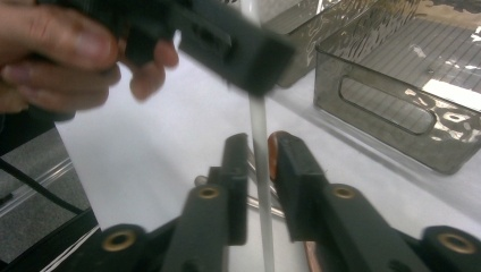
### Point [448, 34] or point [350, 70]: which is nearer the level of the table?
Point [448, 34]

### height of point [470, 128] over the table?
6.2 cm

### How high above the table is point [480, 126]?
6.7 cm

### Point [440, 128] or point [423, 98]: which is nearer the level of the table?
Point [440, 128]

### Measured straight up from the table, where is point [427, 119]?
5.3 cm

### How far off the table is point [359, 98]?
3.9 cm

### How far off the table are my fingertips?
12.8 cm

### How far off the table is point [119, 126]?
0.0 cm

